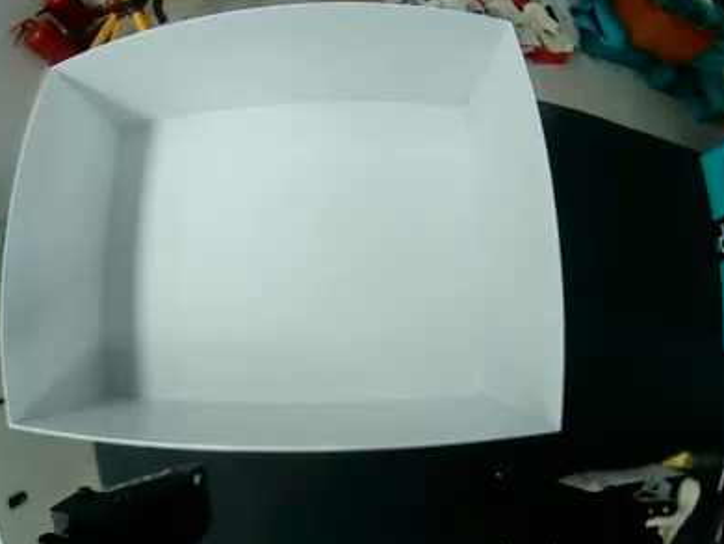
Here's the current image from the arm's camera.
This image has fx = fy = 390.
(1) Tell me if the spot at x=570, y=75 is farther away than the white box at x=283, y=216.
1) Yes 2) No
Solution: 1
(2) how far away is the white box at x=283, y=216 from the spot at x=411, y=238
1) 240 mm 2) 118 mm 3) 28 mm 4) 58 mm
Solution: 2
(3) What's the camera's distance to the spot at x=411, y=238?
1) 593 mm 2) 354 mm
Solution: 2
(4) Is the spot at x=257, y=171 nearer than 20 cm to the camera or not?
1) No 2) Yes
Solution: 1
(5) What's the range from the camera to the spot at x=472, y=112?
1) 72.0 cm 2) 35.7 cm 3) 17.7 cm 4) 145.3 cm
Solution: 2
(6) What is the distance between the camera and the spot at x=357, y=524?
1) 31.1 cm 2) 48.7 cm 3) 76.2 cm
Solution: 1
